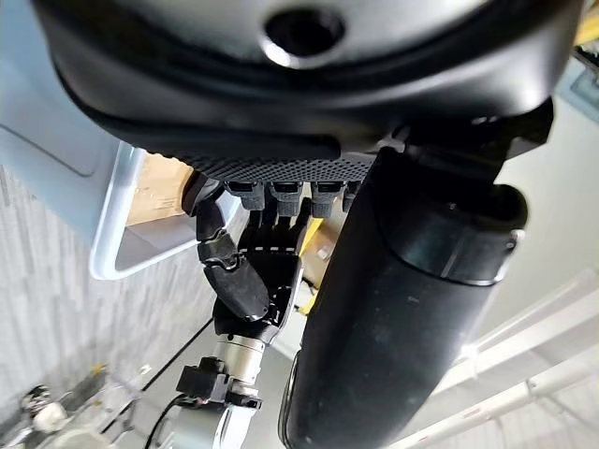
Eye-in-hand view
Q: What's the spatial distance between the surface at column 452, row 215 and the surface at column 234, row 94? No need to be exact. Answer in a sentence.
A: Measured in 3D, the distance from the surface at column 452, row 215 to the surface at column 234, row 94 is 5 centimetres.
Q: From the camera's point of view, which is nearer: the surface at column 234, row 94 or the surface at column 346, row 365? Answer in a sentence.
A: Comparing how far the surface at column 234, row 94 and the surface at column 346, row 365 are from the camera, the nearer is the surface at column 234, row 94.
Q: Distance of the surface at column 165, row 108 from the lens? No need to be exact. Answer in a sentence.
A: From the lens, the surface at column 165, row 108 is about 6 centimetres away.
